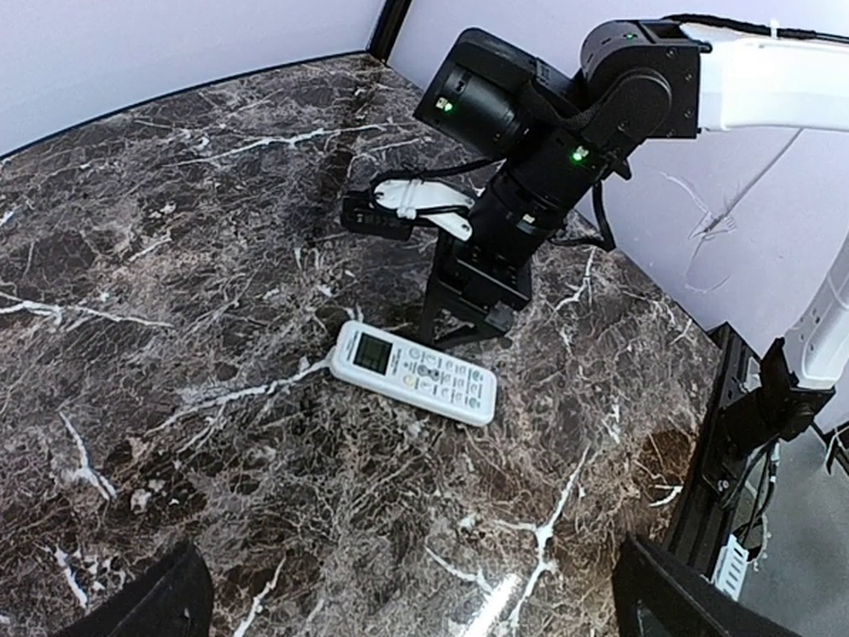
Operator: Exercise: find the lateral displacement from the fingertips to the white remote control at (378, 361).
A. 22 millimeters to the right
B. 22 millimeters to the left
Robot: B
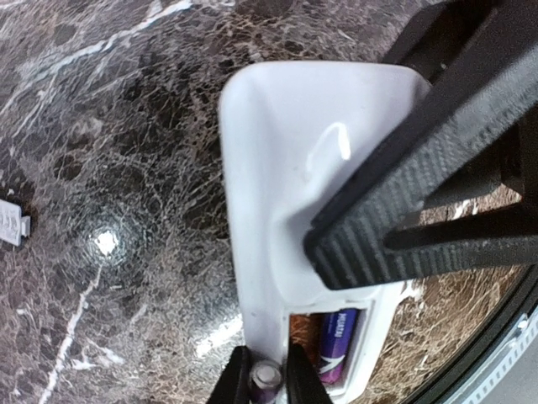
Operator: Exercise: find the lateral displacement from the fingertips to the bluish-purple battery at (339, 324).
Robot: 20 millimeters to the right
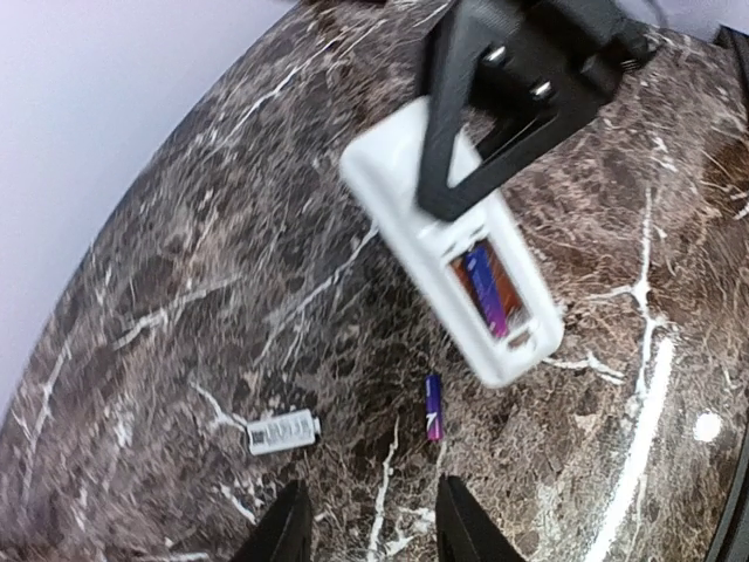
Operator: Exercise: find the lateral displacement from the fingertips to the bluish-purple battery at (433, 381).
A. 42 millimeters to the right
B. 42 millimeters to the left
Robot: A
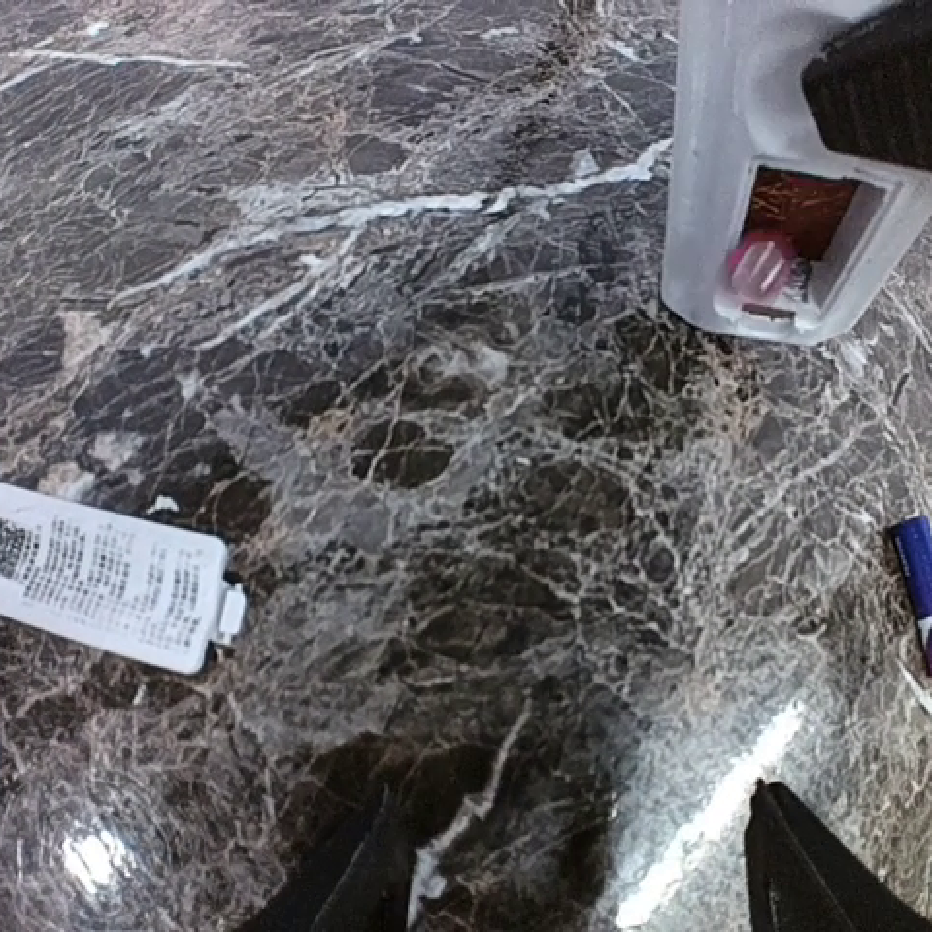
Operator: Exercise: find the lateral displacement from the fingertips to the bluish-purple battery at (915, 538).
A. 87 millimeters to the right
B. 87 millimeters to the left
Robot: A
